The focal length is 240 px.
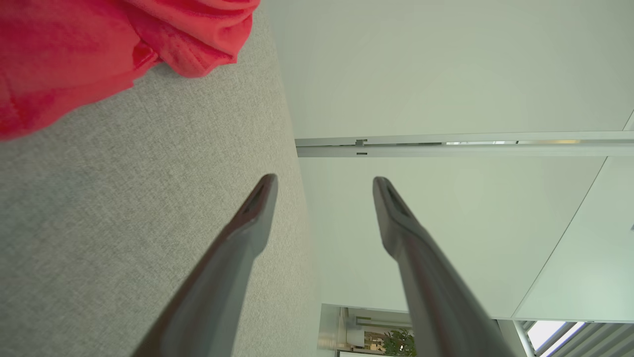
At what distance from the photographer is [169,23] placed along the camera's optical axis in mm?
101

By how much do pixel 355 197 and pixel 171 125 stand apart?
0.778 meters

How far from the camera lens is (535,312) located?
103.3 cm

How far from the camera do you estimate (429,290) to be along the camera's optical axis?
0.204 feet

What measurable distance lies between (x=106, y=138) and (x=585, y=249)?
4.193 feet

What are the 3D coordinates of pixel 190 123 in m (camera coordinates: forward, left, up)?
(0.168, 0.088, 0.033)

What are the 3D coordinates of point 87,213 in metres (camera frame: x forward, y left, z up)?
(0.109, 0.108, -0.020)

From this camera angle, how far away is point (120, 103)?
120 millimetres

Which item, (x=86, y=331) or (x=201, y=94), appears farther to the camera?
(x=201, y=94)

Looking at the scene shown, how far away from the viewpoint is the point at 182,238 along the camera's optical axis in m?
0.164

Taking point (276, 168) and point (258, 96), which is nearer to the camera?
point (258, 96)

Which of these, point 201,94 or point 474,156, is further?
point 474,156

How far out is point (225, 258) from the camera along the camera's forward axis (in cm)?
6.9

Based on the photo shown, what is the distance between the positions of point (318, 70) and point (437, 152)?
16.84 inches

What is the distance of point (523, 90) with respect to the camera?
590 millimetres

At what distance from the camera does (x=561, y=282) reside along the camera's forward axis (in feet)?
2.969

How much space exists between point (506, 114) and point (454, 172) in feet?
0.691
